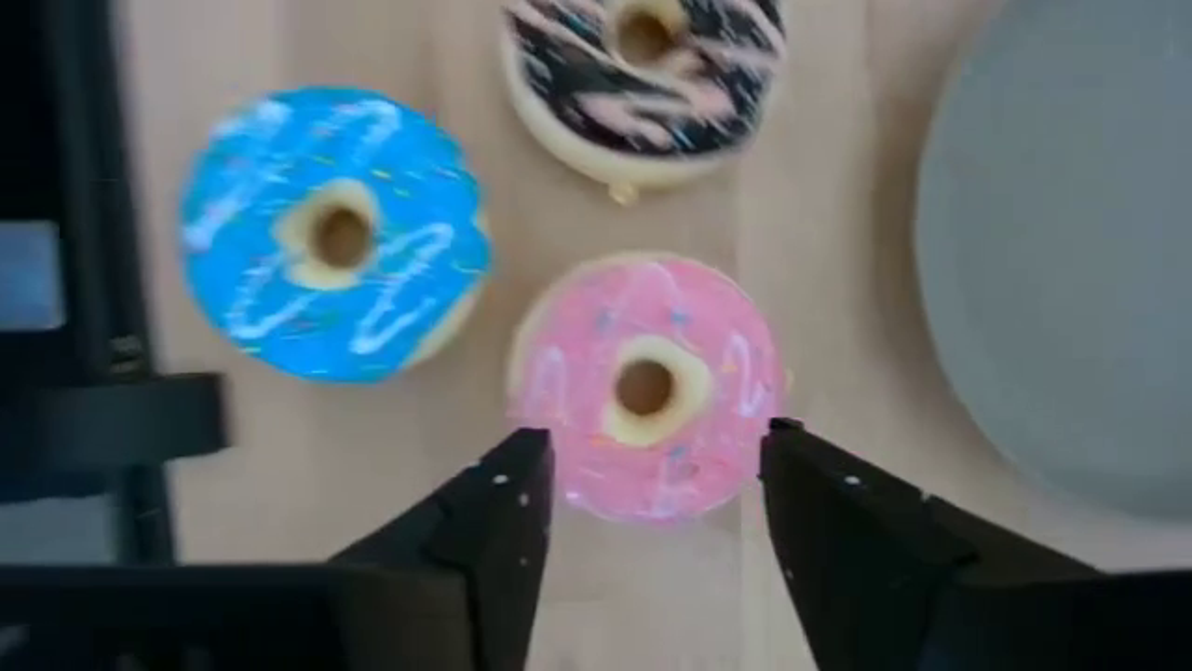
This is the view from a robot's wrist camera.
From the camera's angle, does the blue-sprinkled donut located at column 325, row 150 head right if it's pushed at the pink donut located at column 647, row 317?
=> yes
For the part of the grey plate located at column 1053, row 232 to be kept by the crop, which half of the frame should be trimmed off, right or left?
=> left
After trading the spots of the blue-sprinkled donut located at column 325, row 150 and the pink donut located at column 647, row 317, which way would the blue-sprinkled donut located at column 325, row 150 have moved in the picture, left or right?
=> right
